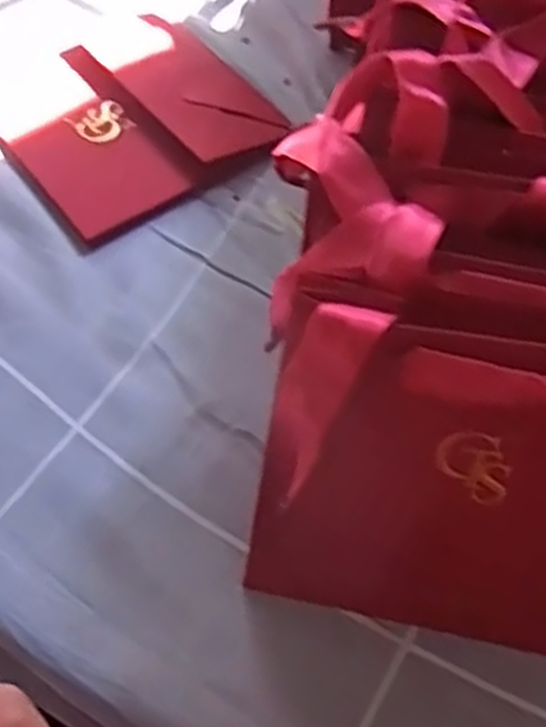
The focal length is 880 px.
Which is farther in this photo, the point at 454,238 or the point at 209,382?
the point at 209,382

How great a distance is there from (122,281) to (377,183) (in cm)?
17.8

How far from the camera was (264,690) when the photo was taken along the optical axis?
32.7cm

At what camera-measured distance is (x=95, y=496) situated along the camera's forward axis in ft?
1.214

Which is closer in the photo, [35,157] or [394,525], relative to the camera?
[394,525]

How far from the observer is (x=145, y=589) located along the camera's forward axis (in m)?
0.347

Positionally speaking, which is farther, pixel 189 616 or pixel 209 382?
pixel 209 382

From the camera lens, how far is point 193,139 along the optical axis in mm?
465

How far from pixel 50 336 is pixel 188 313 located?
66mm

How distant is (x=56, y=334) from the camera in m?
0.413

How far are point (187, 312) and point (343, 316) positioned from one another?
174 mm

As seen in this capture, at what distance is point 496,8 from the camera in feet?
1.112

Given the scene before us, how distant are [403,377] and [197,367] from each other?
6.29 inches

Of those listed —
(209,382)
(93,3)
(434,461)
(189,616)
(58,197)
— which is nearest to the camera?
(434,461)

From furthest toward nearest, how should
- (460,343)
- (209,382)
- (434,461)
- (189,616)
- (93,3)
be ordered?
(93,3) > (209,382) > (189,616) > (434,461) > (460,343)

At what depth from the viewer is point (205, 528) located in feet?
1.182

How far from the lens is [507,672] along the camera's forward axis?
1.108 ft

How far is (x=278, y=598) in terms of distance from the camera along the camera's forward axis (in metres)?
0.347

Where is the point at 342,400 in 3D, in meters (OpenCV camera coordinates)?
(0.021, 0.011, 0.265)

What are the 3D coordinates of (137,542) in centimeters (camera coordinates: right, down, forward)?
(-5.5, 7.2, 35.8)

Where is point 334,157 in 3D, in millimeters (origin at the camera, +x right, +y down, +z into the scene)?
(21, -70, 296)

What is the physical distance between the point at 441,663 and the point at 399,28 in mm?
254

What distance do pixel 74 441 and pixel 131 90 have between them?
21.6cm
